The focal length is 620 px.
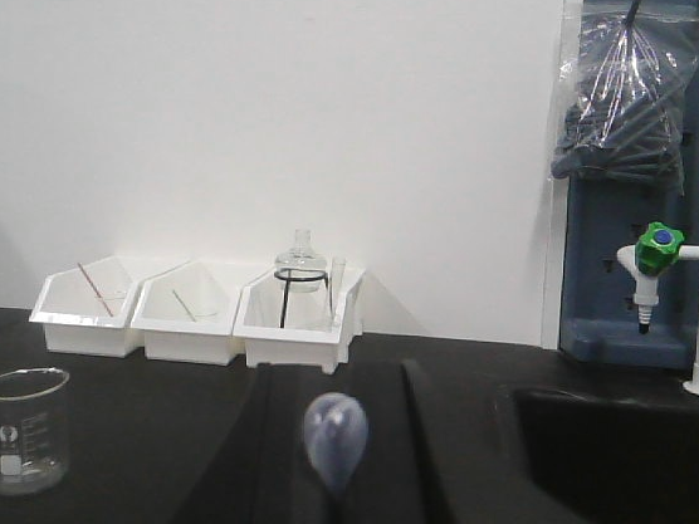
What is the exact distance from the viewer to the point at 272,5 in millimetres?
1020

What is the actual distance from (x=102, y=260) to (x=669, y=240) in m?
0.880

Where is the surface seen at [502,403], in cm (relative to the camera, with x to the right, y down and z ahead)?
(19.3, 18.0, 80.2)

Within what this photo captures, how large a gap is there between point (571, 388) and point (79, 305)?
755 mm

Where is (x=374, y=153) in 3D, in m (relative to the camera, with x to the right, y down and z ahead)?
(0.041, -0.180, 1.033)

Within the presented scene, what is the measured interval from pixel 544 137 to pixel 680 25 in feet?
0.769

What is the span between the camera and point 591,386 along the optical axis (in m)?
0.867

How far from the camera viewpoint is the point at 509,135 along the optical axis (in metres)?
0.992

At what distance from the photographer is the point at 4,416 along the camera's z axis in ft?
1.811

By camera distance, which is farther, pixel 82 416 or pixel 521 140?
pixel 521 140

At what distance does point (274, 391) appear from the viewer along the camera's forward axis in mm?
110

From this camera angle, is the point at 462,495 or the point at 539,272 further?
the point at 539,272

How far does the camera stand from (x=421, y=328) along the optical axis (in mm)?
1070

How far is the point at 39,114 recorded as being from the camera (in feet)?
3.686

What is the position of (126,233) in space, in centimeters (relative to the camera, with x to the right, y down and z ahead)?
(-41.0, -5.3, 113.5)

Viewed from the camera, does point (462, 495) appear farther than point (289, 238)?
No

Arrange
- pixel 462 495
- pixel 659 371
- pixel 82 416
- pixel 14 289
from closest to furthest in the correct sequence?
1. pixel 462 495
2. pixel 82 416
3. pixel 659 371
4. pixel 14 289

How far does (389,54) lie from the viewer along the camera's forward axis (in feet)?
3.286

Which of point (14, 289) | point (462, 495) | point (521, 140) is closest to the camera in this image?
point (462, 495)

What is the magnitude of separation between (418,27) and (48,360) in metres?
0.768

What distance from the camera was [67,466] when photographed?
611 millimetres

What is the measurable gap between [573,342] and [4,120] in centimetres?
106.1

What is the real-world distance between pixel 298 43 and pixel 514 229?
469mm
